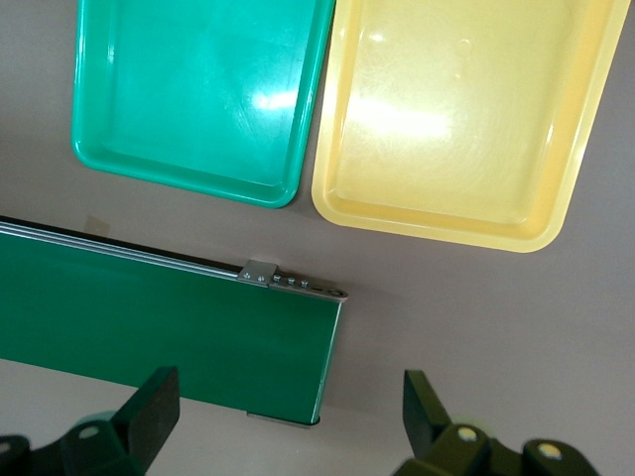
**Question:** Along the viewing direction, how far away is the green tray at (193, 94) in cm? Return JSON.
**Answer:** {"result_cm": 41.8}

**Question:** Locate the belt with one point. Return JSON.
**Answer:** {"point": [160, 323]}

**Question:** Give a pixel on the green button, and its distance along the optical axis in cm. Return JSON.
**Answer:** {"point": null, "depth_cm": null}

